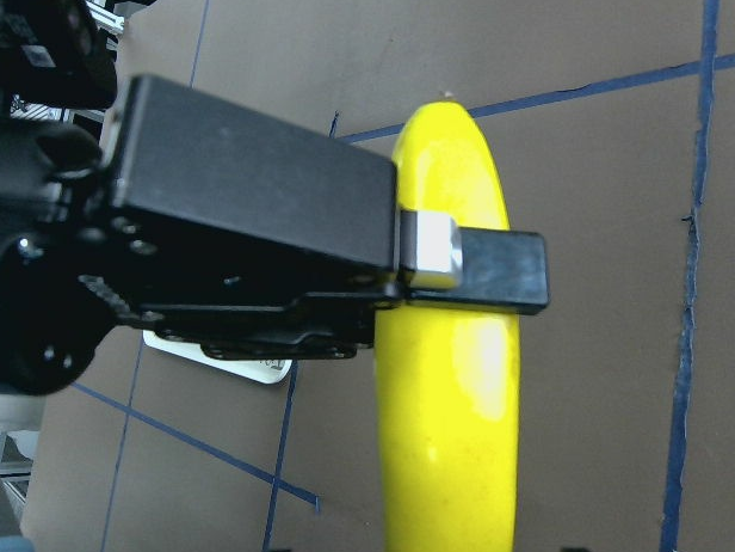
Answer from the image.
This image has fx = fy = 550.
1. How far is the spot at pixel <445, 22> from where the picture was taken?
about 0.567 m
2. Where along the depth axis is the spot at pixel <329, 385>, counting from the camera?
about 0.589 m
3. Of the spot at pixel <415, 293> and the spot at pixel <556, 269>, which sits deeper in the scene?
the spot at pixel <556, 269>
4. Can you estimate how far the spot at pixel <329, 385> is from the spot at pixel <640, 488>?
about 0.315 m
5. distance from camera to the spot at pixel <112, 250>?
about 0.123 m
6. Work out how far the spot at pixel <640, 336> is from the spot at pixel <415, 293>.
about 0.302 m
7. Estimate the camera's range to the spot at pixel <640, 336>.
about 0.383 m
